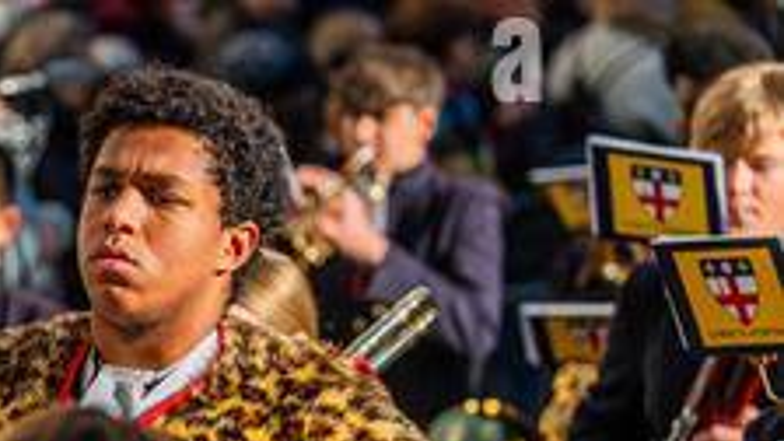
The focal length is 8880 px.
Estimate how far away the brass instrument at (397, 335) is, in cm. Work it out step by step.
Endpoints: (357, 364), (431, 293)
Real span ≈ 16.6 cm
Apparent span = √((431 − 357)² + (364 − 293)²) = 103 px
Depth = focal length × real span ÷ apparent span = 8880 × 16.6 ÷ 103 = 1431.1 cm
